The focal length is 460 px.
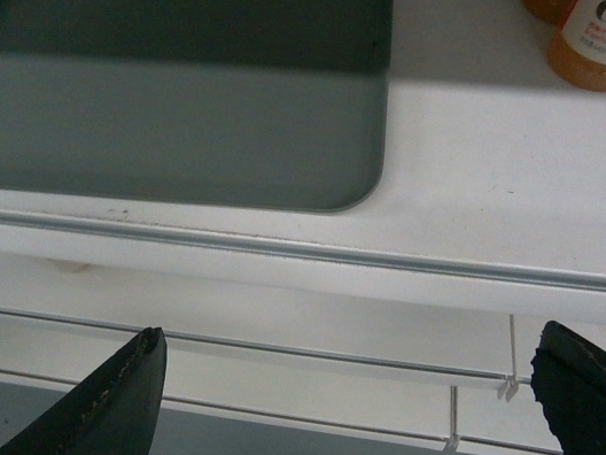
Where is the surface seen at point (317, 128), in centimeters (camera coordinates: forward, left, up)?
(29.3, -0.9, 6.3)

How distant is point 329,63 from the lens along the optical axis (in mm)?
320

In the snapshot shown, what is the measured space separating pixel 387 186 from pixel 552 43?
6.15 inches

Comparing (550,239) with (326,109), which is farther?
(326,109)

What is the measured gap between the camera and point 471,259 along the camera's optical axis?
0.248 m

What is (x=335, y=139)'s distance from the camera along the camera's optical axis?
287 mm

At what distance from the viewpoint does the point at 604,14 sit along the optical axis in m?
0.264

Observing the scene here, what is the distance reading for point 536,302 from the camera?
0.247 metres

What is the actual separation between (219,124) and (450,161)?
0.148m

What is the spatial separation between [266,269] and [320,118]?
0.105 m

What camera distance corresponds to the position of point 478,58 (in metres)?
0.320

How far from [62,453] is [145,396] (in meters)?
0.025

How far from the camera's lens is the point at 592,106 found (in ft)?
0.964

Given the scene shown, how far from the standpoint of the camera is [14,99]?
12.96 inches

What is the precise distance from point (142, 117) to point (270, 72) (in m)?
0.092

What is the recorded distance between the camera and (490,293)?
0.247m

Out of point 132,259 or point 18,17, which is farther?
point 18,17

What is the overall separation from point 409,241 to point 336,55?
15.0 centimetres

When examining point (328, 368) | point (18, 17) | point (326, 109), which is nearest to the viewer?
point (326, 109)

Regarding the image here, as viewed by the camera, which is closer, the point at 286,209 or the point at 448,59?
the point at 286,209

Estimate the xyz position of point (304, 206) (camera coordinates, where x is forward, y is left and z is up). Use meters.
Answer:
(0.266, -0.001, 0.012)

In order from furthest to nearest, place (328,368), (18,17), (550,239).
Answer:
(328,368) > (18,17) > (550,239)

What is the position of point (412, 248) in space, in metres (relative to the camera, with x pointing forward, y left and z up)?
(0.253, -0.060, -0.012)
